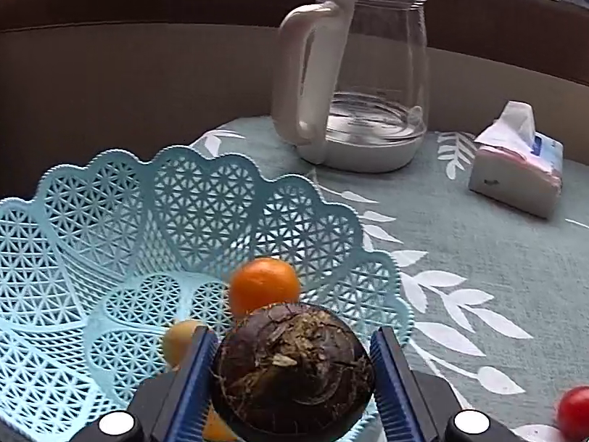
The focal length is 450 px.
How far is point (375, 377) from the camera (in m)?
0.112
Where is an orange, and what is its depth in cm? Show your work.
Position in the image: (265, 280)
Endpoints: (228, 294), (296, 274)
Apparent size = √((296 - 228)² + (294 - 274)²) = 71 px
Physical size ≈ 3.7 cm
Depth = focal length · physical size / apparent size = 450 · 3.7 / 71 = 23.5 cm
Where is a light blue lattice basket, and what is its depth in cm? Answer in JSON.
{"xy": [75, 277], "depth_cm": 23.7}
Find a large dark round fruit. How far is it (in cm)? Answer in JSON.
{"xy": [293, 382], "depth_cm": 10.0}
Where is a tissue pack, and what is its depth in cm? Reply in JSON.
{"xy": [519, 162], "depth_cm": 39.1}
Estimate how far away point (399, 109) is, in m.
0.440
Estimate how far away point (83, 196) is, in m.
0.252
